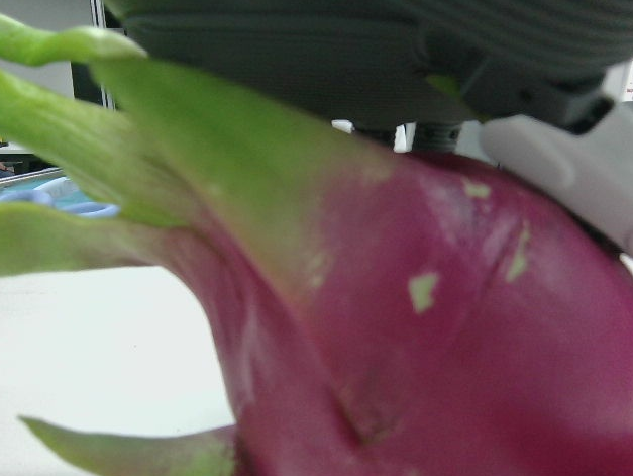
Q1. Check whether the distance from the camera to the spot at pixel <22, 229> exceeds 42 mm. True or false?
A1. True

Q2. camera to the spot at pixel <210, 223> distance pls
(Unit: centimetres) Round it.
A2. It's about 9 cm away.

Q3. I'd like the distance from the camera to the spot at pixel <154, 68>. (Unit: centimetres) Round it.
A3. Close to 8 cm.

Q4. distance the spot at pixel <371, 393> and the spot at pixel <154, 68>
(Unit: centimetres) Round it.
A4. ~7 cm

